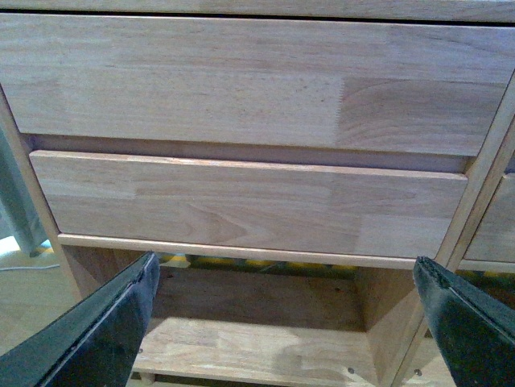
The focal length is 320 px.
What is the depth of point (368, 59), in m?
0.313
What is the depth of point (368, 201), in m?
0.403
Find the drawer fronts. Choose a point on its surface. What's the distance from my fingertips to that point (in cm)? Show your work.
Where the fingertips would meet: pixel (285, 265), depth ≈ 10.2 cm
Drawer fronts: pixel (241, 202), depth ≈ 41.9 cm
Forward = object depth − fingertip depth = 41.9 − 10.2 = 31.7 cm
Right of the fingertips ≈ -3.0 cm
Down from the fingertips ≈ -1.5 cm
Straight-line distance = √(forward² + right² + down²) = √(31.7² + (-3.0)² + (-1.5)²) = 31.9 cm
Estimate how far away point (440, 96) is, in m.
0.327
